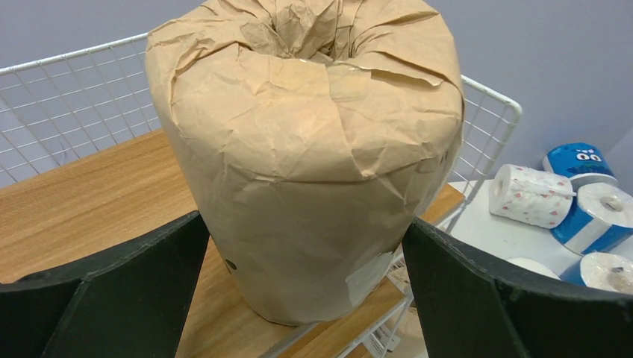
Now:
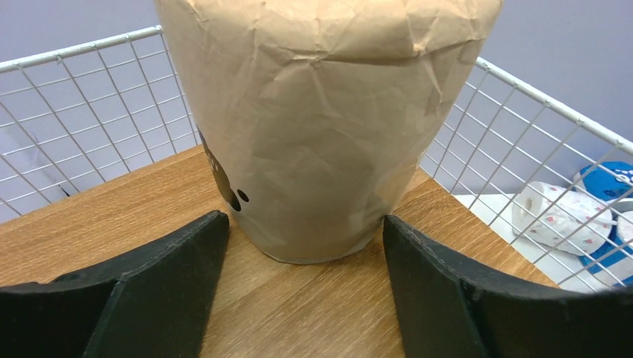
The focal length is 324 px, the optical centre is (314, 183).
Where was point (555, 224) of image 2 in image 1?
[523, 200]
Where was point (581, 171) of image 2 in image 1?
[549, 154]
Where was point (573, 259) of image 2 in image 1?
[545, 233]
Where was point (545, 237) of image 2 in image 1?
[516, 213]
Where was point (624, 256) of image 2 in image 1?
[585, 223]
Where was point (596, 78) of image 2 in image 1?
[540, 67]
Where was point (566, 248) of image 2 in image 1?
[537, 222]
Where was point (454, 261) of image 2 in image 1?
on the gripper
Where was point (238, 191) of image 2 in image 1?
moved
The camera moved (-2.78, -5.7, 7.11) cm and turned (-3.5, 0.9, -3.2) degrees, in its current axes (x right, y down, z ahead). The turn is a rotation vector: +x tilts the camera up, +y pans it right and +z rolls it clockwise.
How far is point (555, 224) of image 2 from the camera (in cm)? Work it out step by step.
Same point in image 1: (523, 200)
Lens distortion: small
With the camera's turn undone = (523, 200) rotated by (3.5, -0.9, 3.2) degrees = (515, 191)
Shift in x = 515 − 555 = -40 px
Pixels from centre = 515 − 314 = 201 px
Depth = (focal length × move right − pixels from centre × move ahead) / shift = (324 × (-2.78) − 201 × 7.11) / (-40) = (-900.72 − 1429.11) / (-40) = -2329.83 / (-40) = 58.2 cm
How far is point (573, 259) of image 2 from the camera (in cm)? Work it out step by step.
Same point in image 1: (545, 233)
Lens distortion: small
With the camera's turn undone = (545, 233) rotated by (3.5, -0.9, 3.2) degrees = (533, 225)
Shift in x = 533 − 573 = -40 px
Pixels from centre = 533 − 314 = 219 px
Depth = (focal length × move right − pixels from centre × move ahead) / shift = (324 × (-2.78) − 219 × 7.11) / (-40) = (-900.72 − 1557.09) / (-40) = -2457.81 / (-40) = 61.4 cm
